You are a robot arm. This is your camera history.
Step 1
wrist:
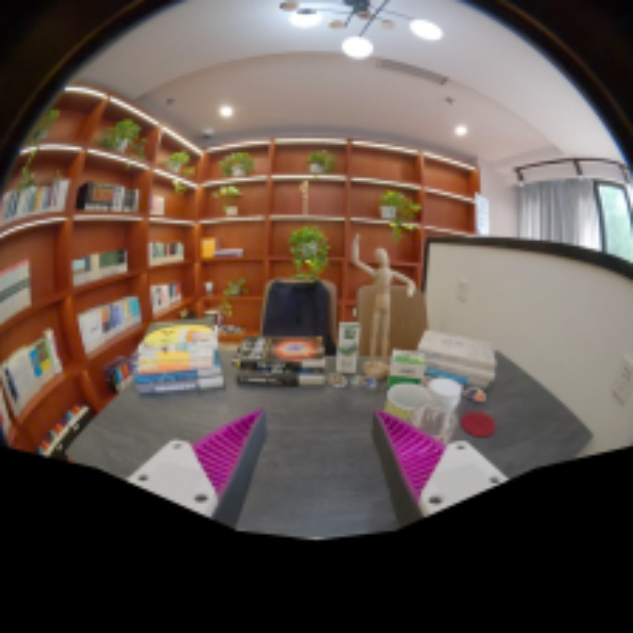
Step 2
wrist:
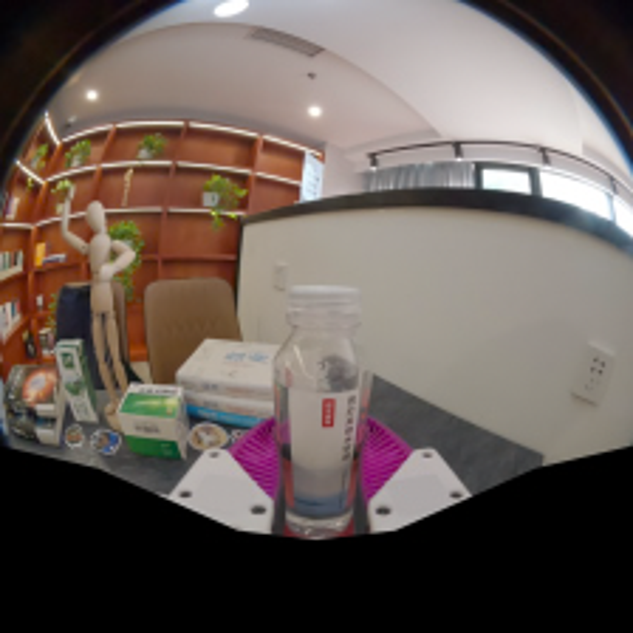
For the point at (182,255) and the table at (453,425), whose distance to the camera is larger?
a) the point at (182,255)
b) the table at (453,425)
a
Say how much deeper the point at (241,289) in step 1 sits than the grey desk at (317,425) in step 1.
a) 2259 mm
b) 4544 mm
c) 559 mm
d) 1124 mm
a
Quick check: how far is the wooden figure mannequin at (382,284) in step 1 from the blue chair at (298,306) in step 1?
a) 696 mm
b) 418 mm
a
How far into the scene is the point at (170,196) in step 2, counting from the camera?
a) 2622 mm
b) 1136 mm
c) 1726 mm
c
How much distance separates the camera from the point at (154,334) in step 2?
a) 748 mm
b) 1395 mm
a
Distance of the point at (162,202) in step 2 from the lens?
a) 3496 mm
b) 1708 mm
b
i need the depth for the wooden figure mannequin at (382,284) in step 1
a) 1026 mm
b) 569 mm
b
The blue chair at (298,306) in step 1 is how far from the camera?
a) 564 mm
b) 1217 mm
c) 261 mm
b
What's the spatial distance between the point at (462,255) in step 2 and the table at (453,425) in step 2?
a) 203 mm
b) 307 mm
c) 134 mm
b
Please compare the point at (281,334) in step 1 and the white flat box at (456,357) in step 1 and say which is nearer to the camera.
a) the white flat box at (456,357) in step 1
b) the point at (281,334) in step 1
a
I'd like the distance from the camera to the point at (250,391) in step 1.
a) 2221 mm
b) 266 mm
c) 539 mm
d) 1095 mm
c
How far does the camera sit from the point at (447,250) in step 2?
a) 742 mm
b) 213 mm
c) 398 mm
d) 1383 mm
c
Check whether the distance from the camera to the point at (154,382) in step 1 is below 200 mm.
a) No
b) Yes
a
